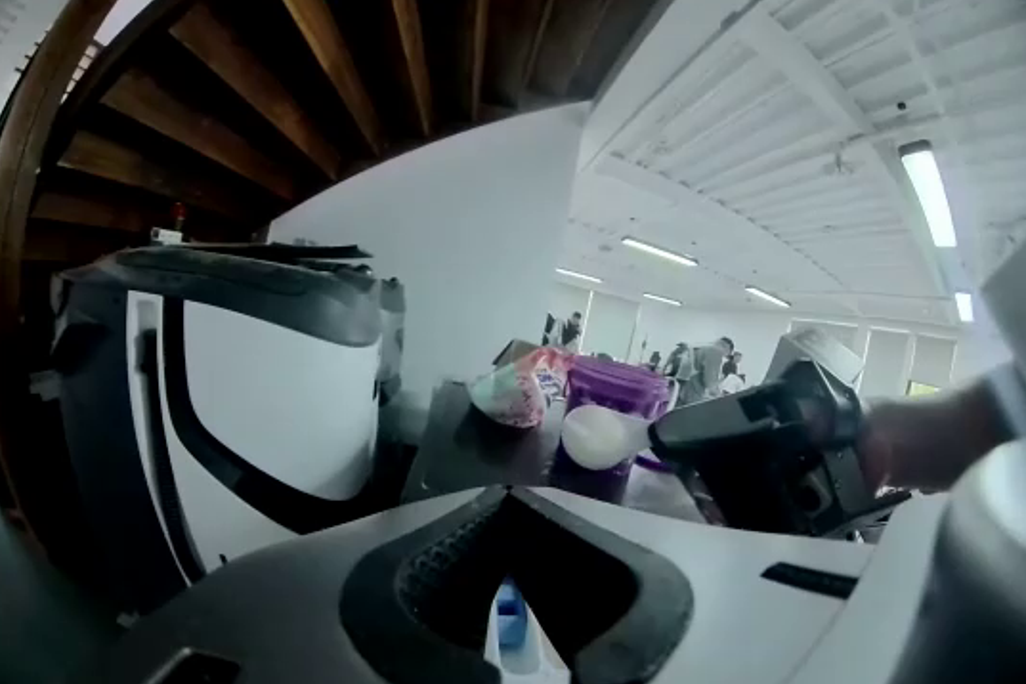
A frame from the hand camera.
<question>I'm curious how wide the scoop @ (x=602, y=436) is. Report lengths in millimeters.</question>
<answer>Just about 41 millimeters.</answer>
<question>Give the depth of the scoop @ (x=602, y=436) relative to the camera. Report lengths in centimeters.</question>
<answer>It's roughly 17.7 centimeters from the lens.</answer>
